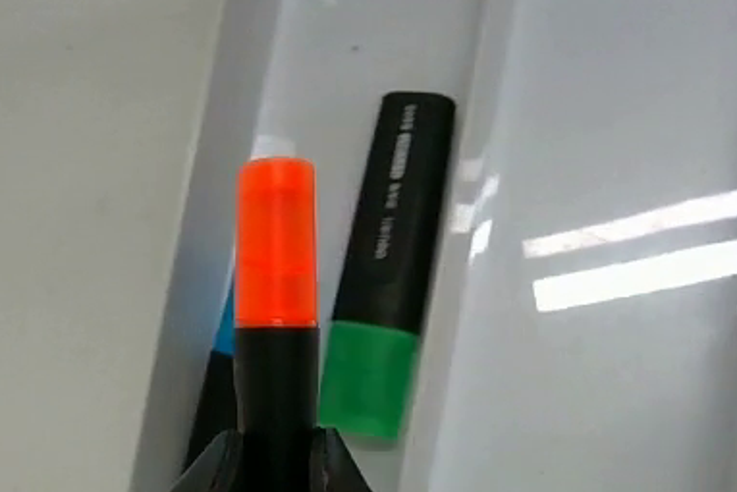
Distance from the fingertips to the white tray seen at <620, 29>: 16.6 cm.
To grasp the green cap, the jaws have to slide right.
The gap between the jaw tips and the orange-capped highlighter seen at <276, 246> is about 3.9 cm.
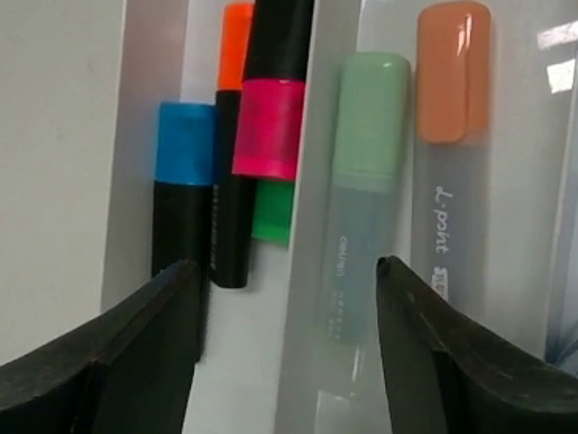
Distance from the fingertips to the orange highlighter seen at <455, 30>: 9.3 cm.
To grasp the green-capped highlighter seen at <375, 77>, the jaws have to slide right.
